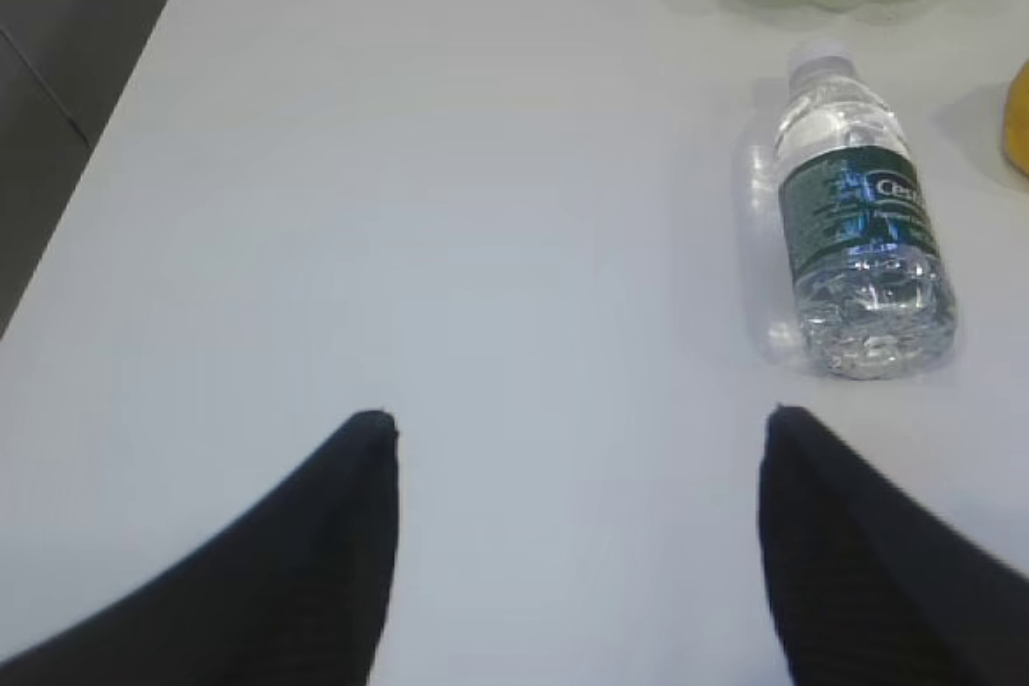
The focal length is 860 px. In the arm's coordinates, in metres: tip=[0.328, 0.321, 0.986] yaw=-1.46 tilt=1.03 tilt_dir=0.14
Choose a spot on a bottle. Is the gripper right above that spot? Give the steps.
Bottle: at (873, 297)
Going straight down, the gripper lands: below the picture
Gap right in the picture ≈ 0.107 m
Gap up in the picture ≈ 0.136 m
Picture right, in the arm's axes = (cos(yaw), sin(yaw)) = (cos(-1.46), sin(-1.46)) = (0.111, -0.994)
Picture up, in the arm's axes = (-sin(yaw), cos(yaw)) = (0.994, 0.111)
Move = gap right × picture right + gap up × picture up = 0.107 × (0.111, -0.994) + 0.136 × (0.994, 0.111) = (0.147, -0.091) m
Goal = tip + move = (0.328, 0.321) + (0.147, -0.091) = (0.475, 0.230) m
Distance to move = √(0.147² + (-0.091)²) = 0.173 m
Lined up (within 0.02 m)? 0.173 ≥ 0.02, so no
